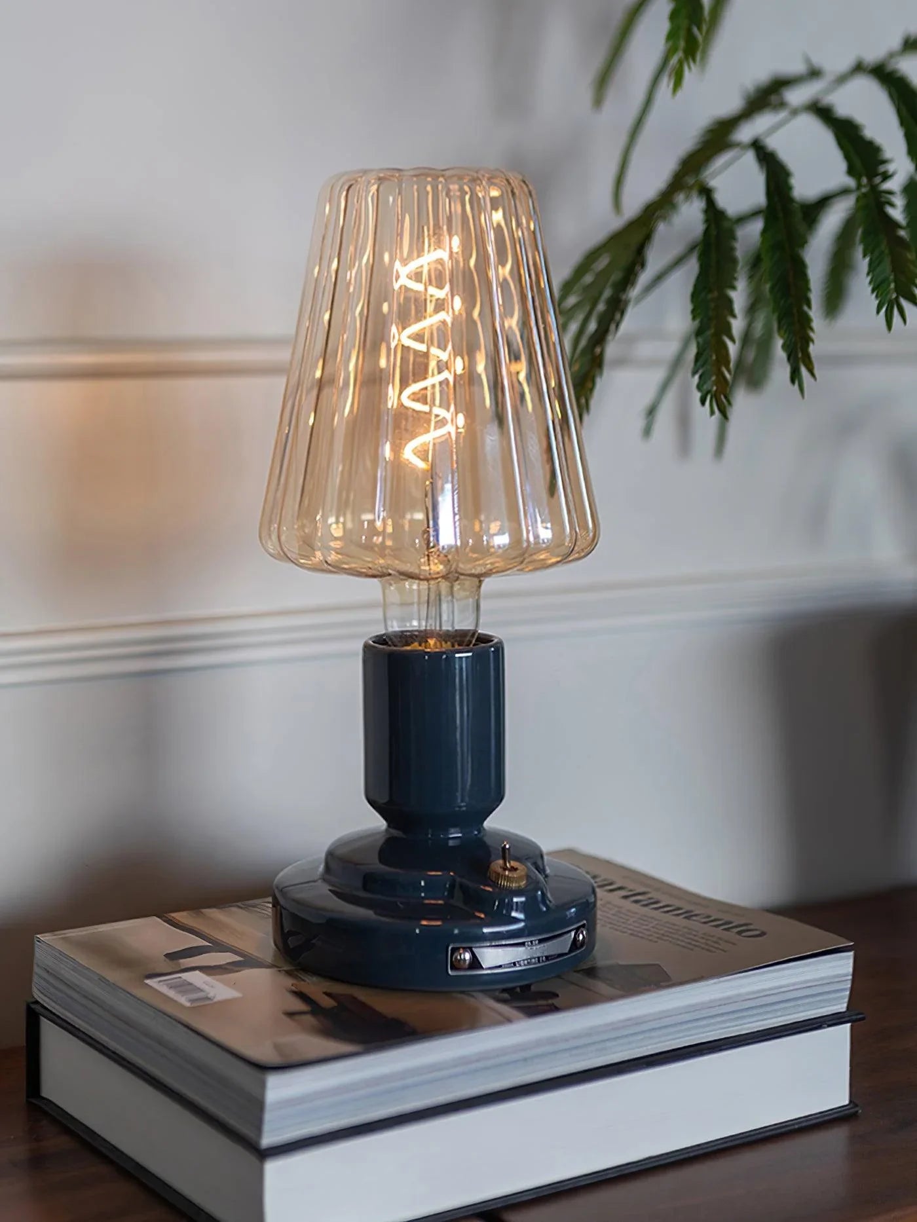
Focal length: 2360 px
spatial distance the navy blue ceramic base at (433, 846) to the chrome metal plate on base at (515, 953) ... 57 mm
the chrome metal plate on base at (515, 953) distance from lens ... 826 mm
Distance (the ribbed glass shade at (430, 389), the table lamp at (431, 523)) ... 49 mm
